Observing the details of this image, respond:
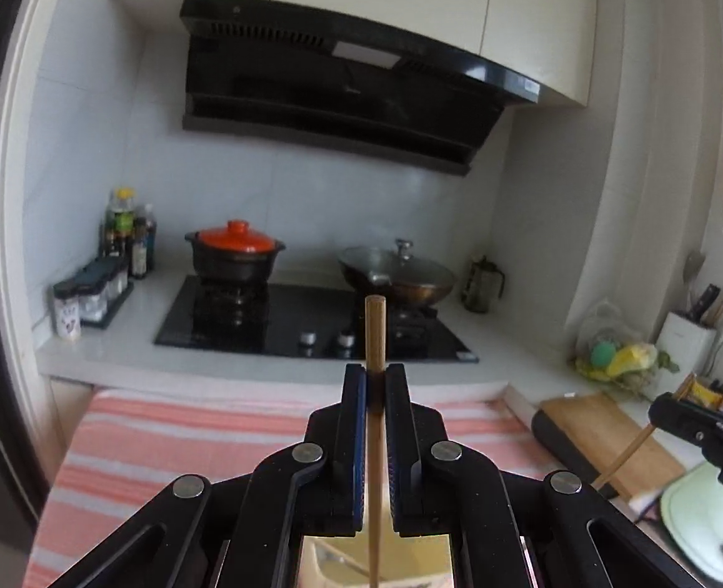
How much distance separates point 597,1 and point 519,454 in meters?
1.27

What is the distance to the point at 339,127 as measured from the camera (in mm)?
1023

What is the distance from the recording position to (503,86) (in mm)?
813

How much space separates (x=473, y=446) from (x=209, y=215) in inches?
37.90

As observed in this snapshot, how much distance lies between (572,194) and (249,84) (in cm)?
93.6

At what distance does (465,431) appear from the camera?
2.400 ft

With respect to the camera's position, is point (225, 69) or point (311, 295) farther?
point (311, 295)

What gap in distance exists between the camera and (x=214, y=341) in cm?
77.2

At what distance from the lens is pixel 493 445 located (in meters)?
0.69

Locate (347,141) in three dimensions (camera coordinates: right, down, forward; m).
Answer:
(-0.041, -0.437, 1.046)

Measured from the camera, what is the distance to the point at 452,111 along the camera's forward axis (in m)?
0.99

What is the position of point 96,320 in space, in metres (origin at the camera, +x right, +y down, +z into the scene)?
(-0.573, 0.064, 0.692)

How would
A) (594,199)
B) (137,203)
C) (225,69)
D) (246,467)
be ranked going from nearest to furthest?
(246,467) < (225,69) < (594,199) < (137,203)

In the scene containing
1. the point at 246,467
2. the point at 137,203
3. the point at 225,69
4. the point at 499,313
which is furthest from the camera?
the point at 499,313

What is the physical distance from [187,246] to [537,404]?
1.07 m

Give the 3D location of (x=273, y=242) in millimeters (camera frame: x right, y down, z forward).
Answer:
(-216, -125, 922)

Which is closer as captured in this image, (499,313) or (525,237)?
(525,237)

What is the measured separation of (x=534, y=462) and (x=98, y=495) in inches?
29.64

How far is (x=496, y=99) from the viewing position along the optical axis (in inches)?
36.70

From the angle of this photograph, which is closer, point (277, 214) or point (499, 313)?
point (277, 214)

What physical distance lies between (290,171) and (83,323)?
0.74m

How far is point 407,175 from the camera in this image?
3.987 feet

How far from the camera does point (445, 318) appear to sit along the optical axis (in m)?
1.18
